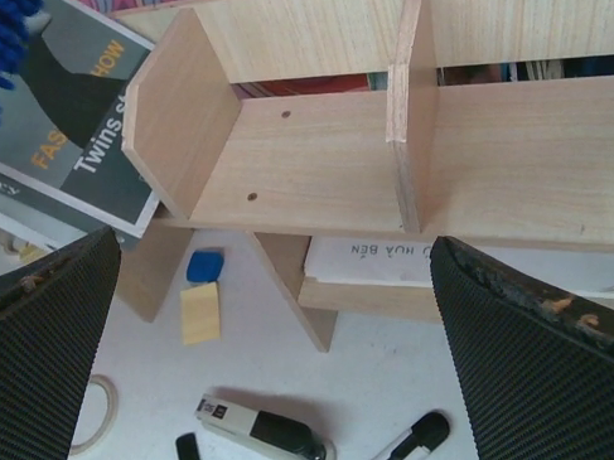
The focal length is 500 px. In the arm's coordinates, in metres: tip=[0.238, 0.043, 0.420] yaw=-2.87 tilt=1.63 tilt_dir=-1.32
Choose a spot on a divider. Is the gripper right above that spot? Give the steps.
Divider: at (411, 73)
Going straight down, the gripper lands at: (377, 425)
Offset right in the picture: about 0.058 m
Offset up in the picture: about 0.147 m
Picture right, in the arm's axes = (cos(yaw), sin(yaw)) = (cos(-2.87), sin(-2.87)) = (-0.963, -0.268)
Picture up, in the arm's axes = (-sin(yaw), cos(yaw)) = (0.268, -0.963)
Move = offset right * picture right + offset up * picture up = 0.058 * (-0.963, -0.268) + 0.147 * (0.268, -0.963) = (-0.016, -0.157) m
New position = tip + move = (0.238, 0.043) + (-0.016, -0.157) = (0.222, -0.114) m
Length of the move = sqrt((-0.016)^2 + (-0.157)^2) = 0.158 m
Lined up (within 0.02 m)? 0.158 >= 0.02, so no
